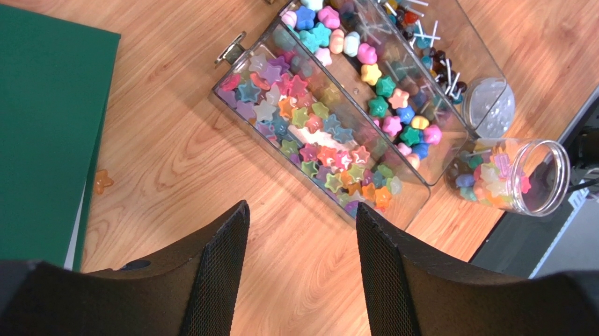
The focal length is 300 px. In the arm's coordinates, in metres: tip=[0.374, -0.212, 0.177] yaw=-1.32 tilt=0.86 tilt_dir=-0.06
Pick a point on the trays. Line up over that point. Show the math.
Trays: pixel (336, 167)
Spot straight below the gripper: (247, 178)
Offset right in the picture: about 0.087 m
Offset up in the picture: about 0.013 m
Picture right, in the arm's axes = (cos(yaw), sin(yaw)) = (cos(-1.32), sin(-1.32)) = (0.248, -0.969)
Picture up, in the arm's axes = (-sin(yaw), cos(yaw)) = (0.969, 0.248)
Move = offset right * picture right + offset up * picture up = 0.087 * (0.248, -0.969) + 0.013 * (0.969, 0.248) = (0.034, -0.081) m
Goal = tip + move = (0.374, -0.212) + (0.034, -0.081) = (0.408, -0.293) m
Length of the move = sqrt(0.034^2 + (-0.081)^2) = 0.088 m
Lined up already (within 0.02 m)? 0.088 >= 0.02, so no
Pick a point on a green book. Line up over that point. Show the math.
Green book: pixel (42, 133)
Spot straight below the gripper: (247, 178)
Offset right in the picture: about -0.153 m
Offset up in the picture: about 0.039 m
Picture right, in the arm's axes = (cos(yaw), sin(yaw)) = (cos(-1.32), sin(-1.32)) = (0.248, -0.969)
Picture up, in the arm's axes = (-sin(yaw), cos(yaw)) = (0.969, 0.248)
Move = offset right * picture right + offset up * picture up = -0.153 * (0.248, -0.969) + 0.039 * (0.969, 0.248) = (0.000, 0.158) m
Goal = tip + move = (0.374, -0.212) + (0.000, 0.158) = (0.374, -0.054) m
Length of the move = sqrt(0.000^2 + 0.158^2) = 0.158 m
Lined up already (within 0.02 m)? 0.158 >= 0.02, so no
